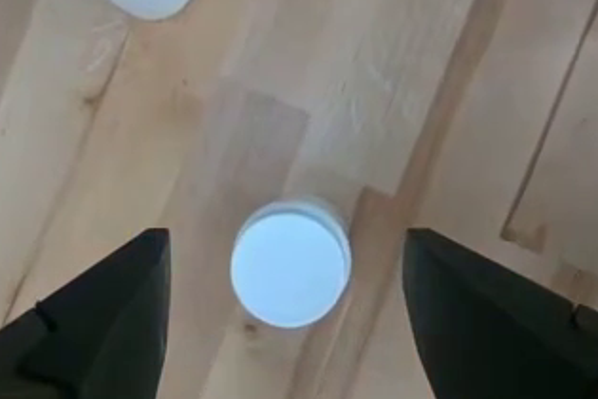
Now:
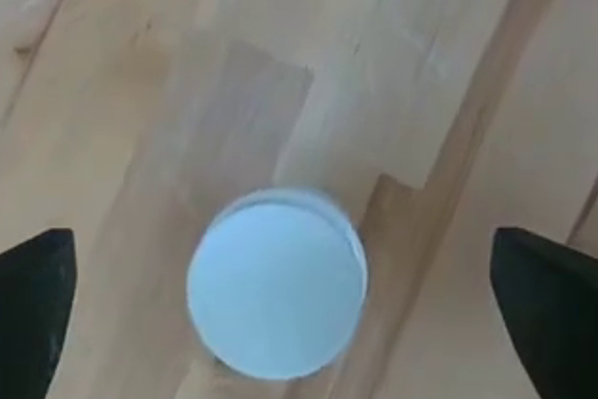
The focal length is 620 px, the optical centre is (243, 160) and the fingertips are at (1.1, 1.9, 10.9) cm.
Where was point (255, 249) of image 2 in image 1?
[277, 246]
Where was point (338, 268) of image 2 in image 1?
[330, 258]
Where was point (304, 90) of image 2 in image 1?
[304, 126]
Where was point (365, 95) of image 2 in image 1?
[349, 128]
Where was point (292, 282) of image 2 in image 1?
[302, 266]
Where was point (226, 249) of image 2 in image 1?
[259, 247]
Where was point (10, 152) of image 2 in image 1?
[83, 179]
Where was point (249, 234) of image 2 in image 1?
[271, 236]
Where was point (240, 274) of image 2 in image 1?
[267, 262]
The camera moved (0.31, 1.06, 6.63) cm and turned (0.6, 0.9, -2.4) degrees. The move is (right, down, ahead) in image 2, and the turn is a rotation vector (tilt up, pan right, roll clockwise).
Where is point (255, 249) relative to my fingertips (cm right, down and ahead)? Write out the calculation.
In image 1: (277, 246)
Lens distortion: small
With the camera's turn undone = (277, 246) rotated by (-0.6, -0.9, 2.4) degrees = (264, 254)
Shift in x = 264 - 255 = 9 px, too small to triangulate
Depth by eye: about 12.1 cm
Right of the camera = (x - centre x) * depth / focal length = (255 - 243) * 12.1 / 620 = 0.2 cm
Down from the camera = (y - centre y) * depth / focal length = (249 - 160) * 12.1 / 620 = 1.7 cm
Offset = (right, down, depth) - fingertips = (0.2, 1.7, 12.1) - (1.1, 1.9, 10.9) = (-0.9, -0.2, 1.2) cm
Between the fingers? maybe
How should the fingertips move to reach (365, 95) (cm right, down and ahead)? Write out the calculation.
In image 1: (349, 128)
Lens distortion: small
With the camera's turn undone = (349, 128) rotated by (-0.6, -0.9, 2.4) degrees = (340, 139)
Shift in y = 139 - 95 = 44 px
Pixels from centre = 139 - 160 = -21 px
Depth = (focal length * move down - pixels from centre * move ahead) / shift = (620 * 1.06 - (-21) * 6.63) / 44 = (657.2 - (-139.23)) / 44 = 796.43 / 44 = 18.1 cm
Right of the camera = (x - centre x) * depth / focal length = (365 - 243) * 18.1 / 620 = 3.6 cm
Down from the camera = (y - centre y) * depth / focal length = (95 - 160) * 18.1 / 620 = -1.9 cm
Offset = (right, down, depth) - fingertips = (3.6, -1.9, 18.1) - (1.1, 1.9, 10.9) = (2.5, -3.8, 7.2) cm
Between the fingers? no
